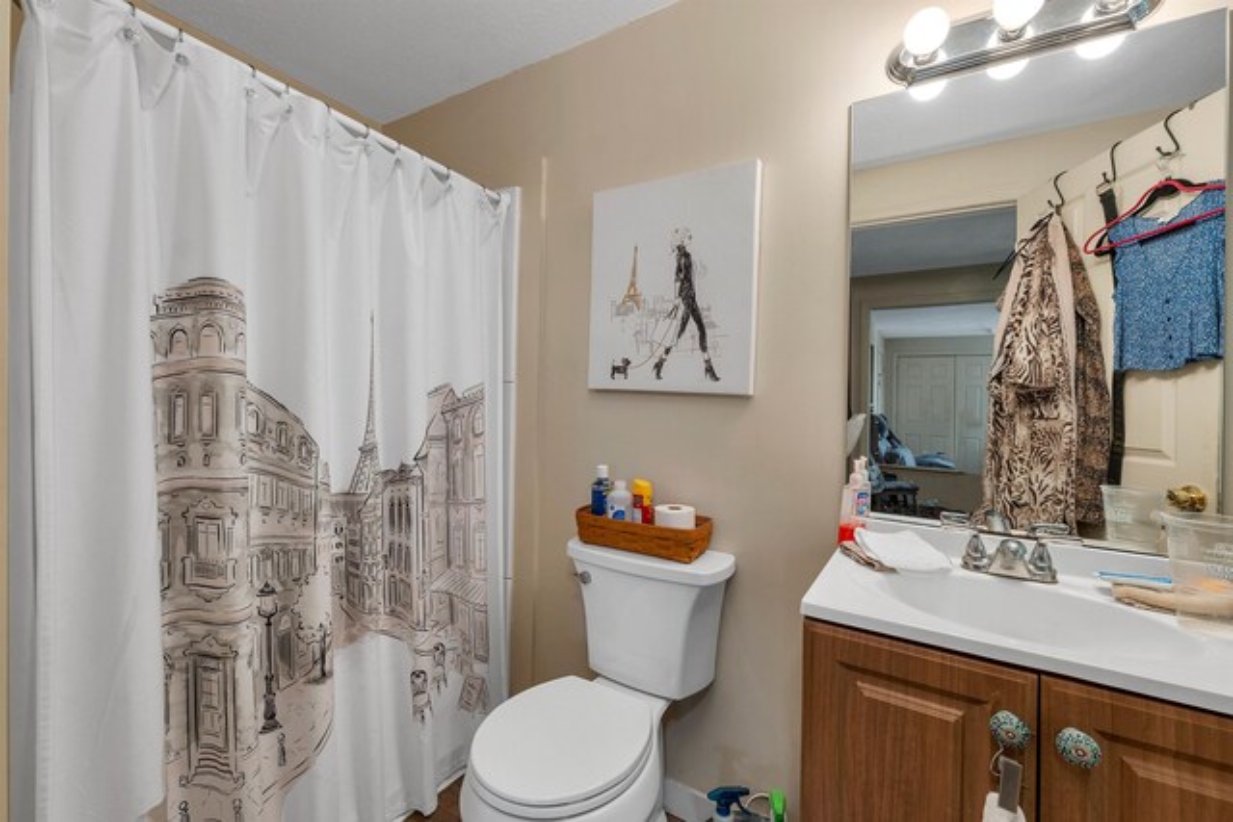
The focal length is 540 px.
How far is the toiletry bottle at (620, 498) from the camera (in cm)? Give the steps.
Endpoints: (619, 479), (620, 520)
True span ≈ 12.1 cm
Apparent span = √((620 − 619)² + (520 − 479)²) = 41 px
Distance from the camera = focal length × true span / apparent span = 540 × 12.1 / 41 = 159.4 cm
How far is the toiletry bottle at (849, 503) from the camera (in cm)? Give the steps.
Endpoints: (854, 471), (849, 541)
True span ≈ 17.2 cm
Apparent span = √((854 − 849)² + (541 − 471)²) = 70 px
Distance from the camera = focal length × true span / apparent span = 540 × 17.2 / 70 = 132.7 cm
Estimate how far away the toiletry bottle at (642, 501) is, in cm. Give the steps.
Endpoints: (641, 478), (643, 524)
True span ≈ 13.2 cm
Apparent span = √((643 − 641)² + (524 − 478)²) = 46 px
Distance from the camera = focal length × true span / apparent span = 540 × 13.2 / 46 = 155.0 cm
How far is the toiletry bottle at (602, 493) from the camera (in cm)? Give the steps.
Endpoints: (604, 464), (598, 516)
True span ≈ 15.7 cm
Apparent span = √((604 − 598)² + (516 − 464)²) = 52 px
Distance from the camera = focal length × true span / apparent span = 540 × 15.7 / 52 = 163.0 cm
